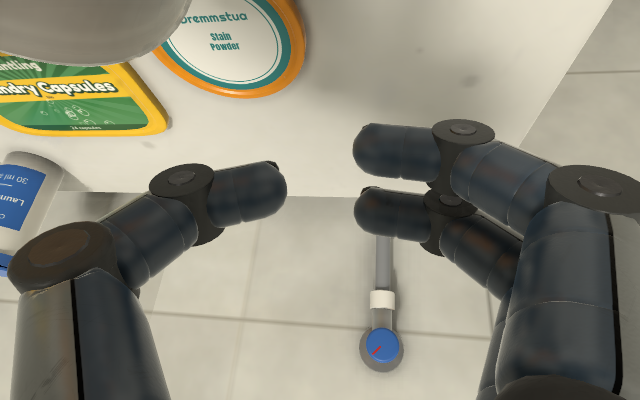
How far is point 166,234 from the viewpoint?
0.091 m

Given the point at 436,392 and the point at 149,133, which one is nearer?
the point at 149,133

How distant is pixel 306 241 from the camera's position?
48.8 centimetres

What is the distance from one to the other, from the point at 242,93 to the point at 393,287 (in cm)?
29.7

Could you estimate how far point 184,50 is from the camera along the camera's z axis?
0.247m

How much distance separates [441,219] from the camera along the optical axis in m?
0.104

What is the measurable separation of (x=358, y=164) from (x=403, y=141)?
15 mm

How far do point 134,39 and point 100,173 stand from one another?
1.356ft

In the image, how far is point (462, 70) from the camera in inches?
9.87

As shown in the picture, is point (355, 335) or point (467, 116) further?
point (355, 335)

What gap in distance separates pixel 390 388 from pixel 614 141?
45.1cm

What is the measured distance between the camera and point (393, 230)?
0.111 metres

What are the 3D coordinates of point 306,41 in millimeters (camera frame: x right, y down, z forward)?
(-9, -107, 240)

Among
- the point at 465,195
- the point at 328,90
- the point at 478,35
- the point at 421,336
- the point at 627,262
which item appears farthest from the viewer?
the point at 421,336

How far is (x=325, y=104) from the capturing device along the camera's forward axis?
0.295 metres

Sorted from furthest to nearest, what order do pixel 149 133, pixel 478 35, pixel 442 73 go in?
pixel 149 133 > pixel 442 73 > pixel 478 35

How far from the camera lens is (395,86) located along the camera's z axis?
0.270m

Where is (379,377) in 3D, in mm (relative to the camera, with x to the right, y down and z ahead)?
(68, 202, 404)

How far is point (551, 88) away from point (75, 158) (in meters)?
0.485

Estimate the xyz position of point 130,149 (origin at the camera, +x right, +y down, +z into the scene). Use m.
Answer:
(-0.207, -0.055, 0.389)

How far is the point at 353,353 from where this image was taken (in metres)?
0.419

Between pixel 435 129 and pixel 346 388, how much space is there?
15.20 inches

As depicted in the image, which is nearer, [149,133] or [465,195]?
[465,195]
